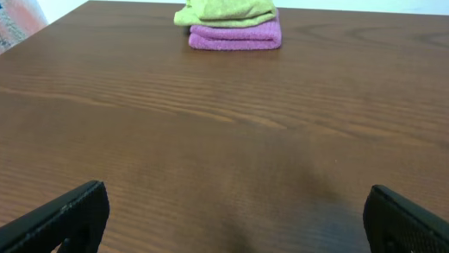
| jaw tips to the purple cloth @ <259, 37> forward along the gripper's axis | 38.3 cm |
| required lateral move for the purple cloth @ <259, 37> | Right |
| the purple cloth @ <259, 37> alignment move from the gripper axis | Right 4.2 cm / down 4.1 cm |
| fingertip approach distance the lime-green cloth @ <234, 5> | 42.0 cm |
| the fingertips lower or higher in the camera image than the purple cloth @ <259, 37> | Lower |
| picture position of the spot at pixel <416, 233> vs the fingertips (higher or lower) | Lower |
